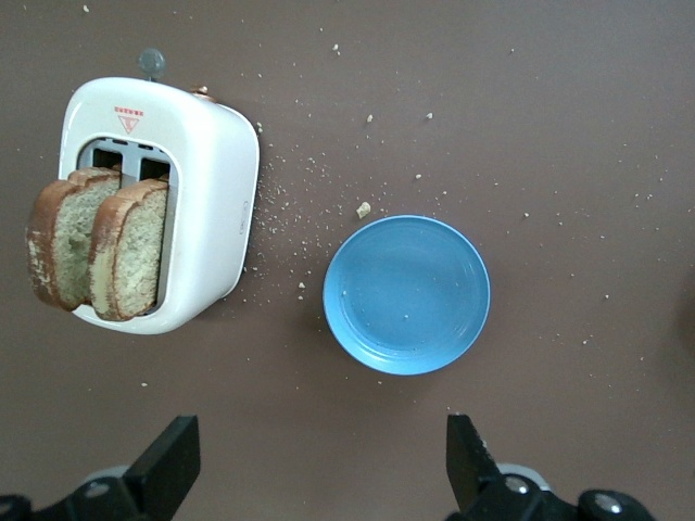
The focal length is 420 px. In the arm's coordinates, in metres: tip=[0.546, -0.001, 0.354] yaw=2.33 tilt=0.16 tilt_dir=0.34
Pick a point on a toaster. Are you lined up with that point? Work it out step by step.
Toaster: at (155, 129)
Where the gripper would land: (360, 249)
Gap right in the picture ≈ -0.158 m
Gap up in the picture ≈ 0.131 m
Picture right, in the arm's axes = (cos(yaw), sin(yaw)) = (cos(2.33), sin(2.33)) = (-0.688, 0.725)
Picture up, in the arm's axes = (-sin(yaw), cos(yaw)) = (-0.725, -0.688)
Move = gap right × picture right + gap up × picture up = -0.158 × (-0.688, 0.725) + 0.131 × (-0.725, -0.688) = (0.014, -0.205) m
Goal = tip + move = (0.546, -0.001) + (0.014, -0.205) = (0.560, -0.206) m
Distance to move = √(0.014² + (-0.205)²) = 0.205 m
Lined up (within 0.02 m)? 0.205 ≥ 0.02, so no
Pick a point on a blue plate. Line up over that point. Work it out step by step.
Blue plate: at (406, 287)
Where the gripper would land: (360, 249)
Gap right in the picture ≈ 0.056 m
Gap up in the picture ≈ -0.049 m
Picture right, in the arm's axes = (cos(yaw), sin(yaw)) = (cos(2.33), sin(2.33)) = (-0.688, 0.725)
Picture up, in the arm's axes = (-sin(yaw), cos(yaw)) = (-0.725, -0.688)
Move = gap right × picture right + gap up × picture up = 0.056 × (-0.688, 0.725) + (-0.049) × (-0.725, -0.688) = (-0.003, 0.074) m
Goal = tip + move = (0.546, -0.001) + (-0.003, 0.074) = (0.543, 0.073) m
Distance to move = √((-0.003)² + 0.074²) = 0.074 m
Already lined up (within 0.02 m)? 0.074 ≥ 0.02, so no
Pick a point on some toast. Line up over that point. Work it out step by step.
Toast: at (61, 219)
Where the gripper would land: (360, 249)
Gap right in the picture ≈ -0.205 m
Gap up in the picture ≈ 0.066 m
Picture right, in the arm's axes = (cos(yaw), sin(yaw)) = (cos(2.33), sin(2.33)) = (-0.688, 0.725)
Picture up, in the arm's axes = (-sin(yaw), cos(yaw)) = (-0.725, -0.688)
Move = gap right × picture right + gap up × picture up = -0.205 × (-0.688, 0.725) + 0.066 × (-0.725, -0.688) = (0.093, -0.194) m
Goal = tip + move = (0.546, -0.001) + (0.093, -0.194) = (0.639, -0.195) m
Distance to move = √(0.093² + (-0.194)²) = 0.215 m
Already lined up (within 0.02 m)? 0.215 ≥ 0.02, so no
